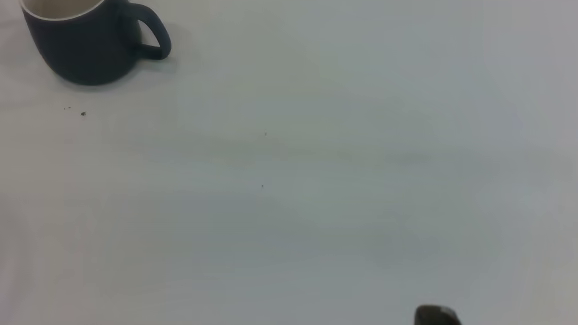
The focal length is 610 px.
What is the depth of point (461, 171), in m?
0.53
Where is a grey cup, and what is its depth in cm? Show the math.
Position in the image: (75, 27)
Endpoints: (35, 43), (128, 1)
Apparent size = sqrt((128 - 35)**2 + (43 - 1)**2) = 102 px
Real size ~ 9.0 cm
Depth = focal length * real size / apparent size = 610 * 9.0 / 102 = 53.8 cm
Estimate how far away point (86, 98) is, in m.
0.58
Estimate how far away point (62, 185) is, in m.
0.54
